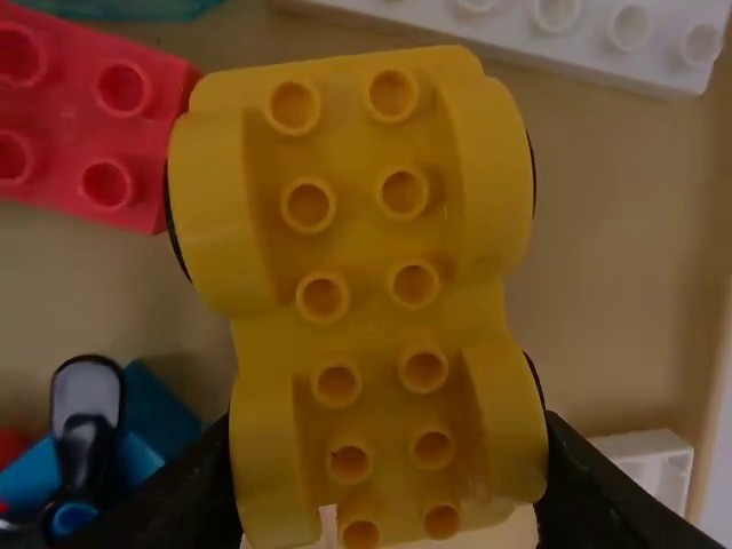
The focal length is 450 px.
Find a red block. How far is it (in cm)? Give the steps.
Position in the image: (137, 143)
Edges: (62, 212), (101, 32)
Apparent size = sqrt((101 - 62)^2 + (212 - 32)^2) = 184 px
Real size ≈ 3.1 cm
Distance = focal length * real size / apparent size = 450 * 3.1 / 184 = 7.6 cm
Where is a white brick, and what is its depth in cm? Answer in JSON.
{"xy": [596, 45], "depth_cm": 9.3}
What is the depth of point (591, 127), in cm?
10.5
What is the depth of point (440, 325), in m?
0.079
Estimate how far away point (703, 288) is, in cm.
11.7
